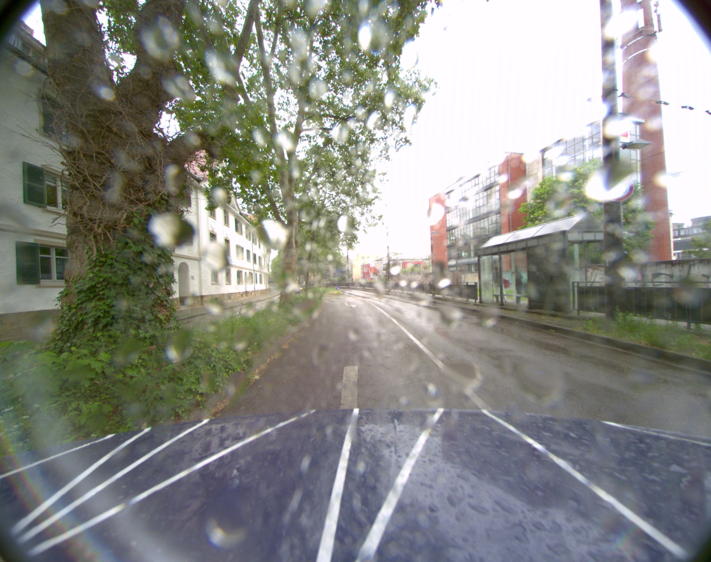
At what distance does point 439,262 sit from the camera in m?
48.6

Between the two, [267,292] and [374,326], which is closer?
[374,326]

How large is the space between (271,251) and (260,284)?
961 inches

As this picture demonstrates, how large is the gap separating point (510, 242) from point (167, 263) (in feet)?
36.7

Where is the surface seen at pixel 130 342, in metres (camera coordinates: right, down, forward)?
(-2.74, 0.71, 3.03)

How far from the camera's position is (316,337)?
24.9 ft

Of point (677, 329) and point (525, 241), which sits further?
point (525, 241)

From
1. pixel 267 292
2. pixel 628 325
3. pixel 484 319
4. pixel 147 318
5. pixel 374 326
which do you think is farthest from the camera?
pixel 267 292

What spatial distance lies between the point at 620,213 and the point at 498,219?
54.3 feet

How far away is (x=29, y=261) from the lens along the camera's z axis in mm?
9064

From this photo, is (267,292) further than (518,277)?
Yes

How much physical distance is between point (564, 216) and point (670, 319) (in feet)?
77.6

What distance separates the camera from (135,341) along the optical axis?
3022 millimetres

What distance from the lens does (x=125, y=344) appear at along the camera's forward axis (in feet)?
9.66

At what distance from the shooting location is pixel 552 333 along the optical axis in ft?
22.4

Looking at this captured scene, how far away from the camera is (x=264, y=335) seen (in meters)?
5.65

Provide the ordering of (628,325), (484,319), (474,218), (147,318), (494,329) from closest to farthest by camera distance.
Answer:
(147,318)
(628,325)
(494,329)
(484,319)
(474,218)

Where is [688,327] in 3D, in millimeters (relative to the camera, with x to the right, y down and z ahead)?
(6919, 918, 5211)

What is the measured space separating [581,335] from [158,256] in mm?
8827

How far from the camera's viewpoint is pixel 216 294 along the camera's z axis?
22.3 metres

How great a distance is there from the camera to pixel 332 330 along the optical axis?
8.56 m

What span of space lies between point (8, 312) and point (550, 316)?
60.0 feet

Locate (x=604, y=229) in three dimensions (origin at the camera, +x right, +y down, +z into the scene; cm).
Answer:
(2187, -481, 2205)
